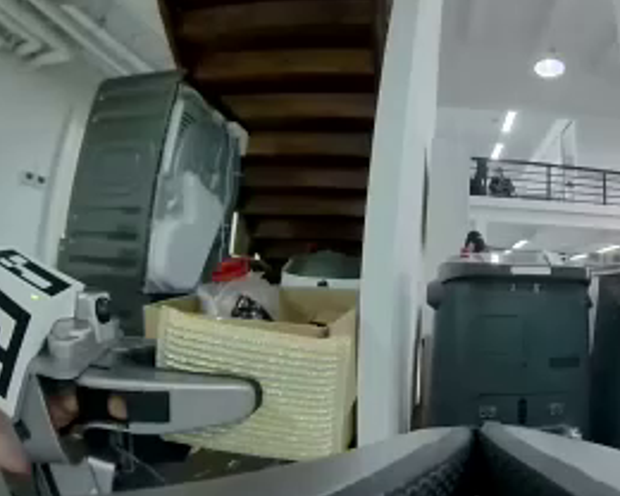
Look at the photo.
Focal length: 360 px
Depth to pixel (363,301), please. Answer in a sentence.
The depth of pixel (363,301) is 110.5 centimetres.
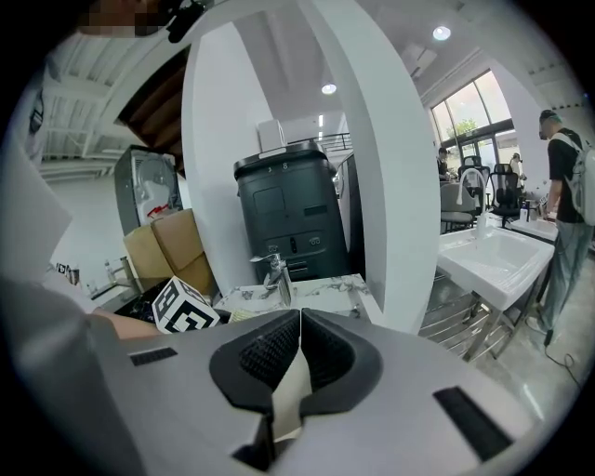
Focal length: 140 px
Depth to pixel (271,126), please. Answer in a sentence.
The depth of pixel (271,126) is 152.9 centimetres.
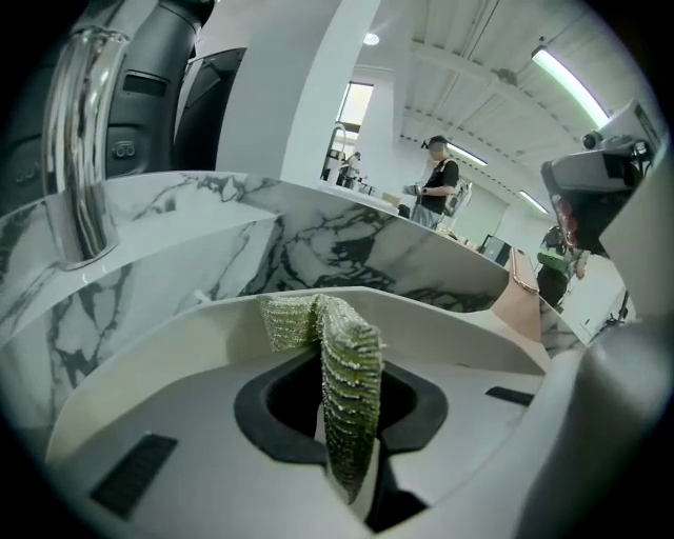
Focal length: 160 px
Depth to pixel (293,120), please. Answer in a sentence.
The depth of pixel (293,120) is 25.1 centimetres.
